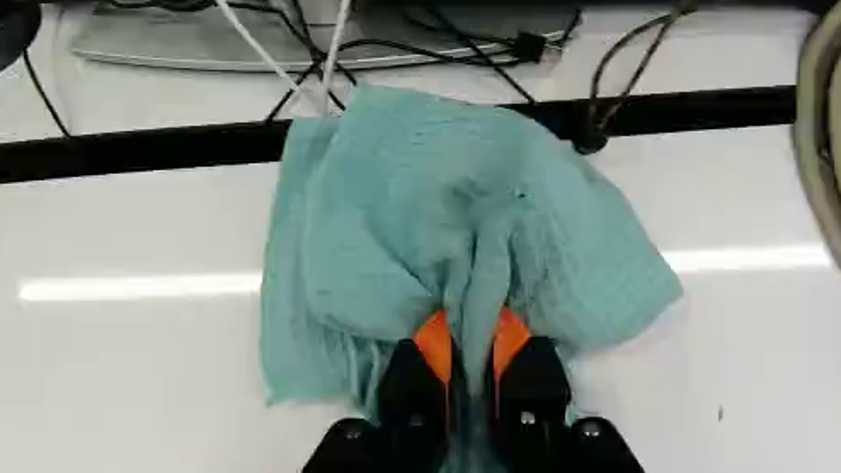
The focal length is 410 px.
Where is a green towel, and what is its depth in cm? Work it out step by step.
Position in the image: (371, 232)
Endpoints: (357, 404), (540, 127)
Apparent size = sqrt((540 - 357)^2 + (404 - 127)^2) = 332 px
Real size: about 14.9 cm
Depth = focal length * real size / apparent size = 410 * 14.9 / 332 = 18.4 cm
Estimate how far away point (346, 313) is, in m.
0.175
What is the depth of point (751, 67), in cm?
26.4
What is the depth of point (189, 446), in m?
0.193
